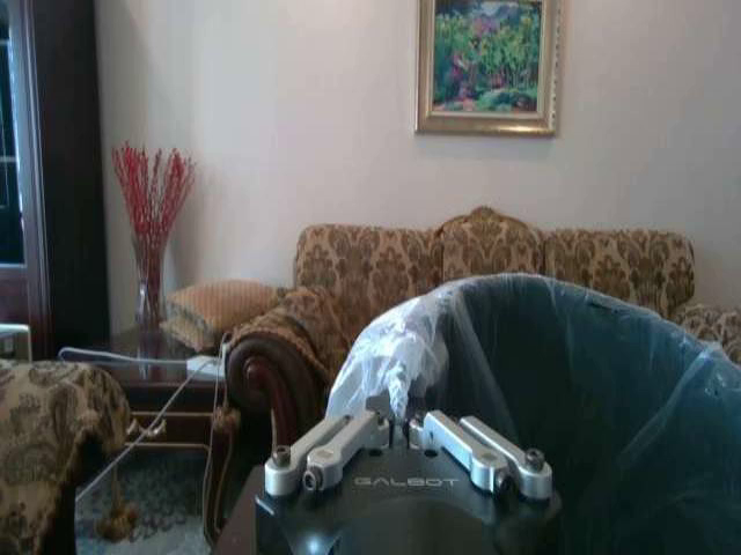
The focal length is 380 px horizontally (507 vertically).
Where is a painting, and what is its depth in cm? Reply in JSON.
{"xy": [488, 57], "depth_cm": 214.6}
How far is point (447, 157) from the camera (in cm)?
219.2
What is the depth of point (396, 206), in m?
2.20
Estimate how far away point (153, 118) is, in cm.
218.0
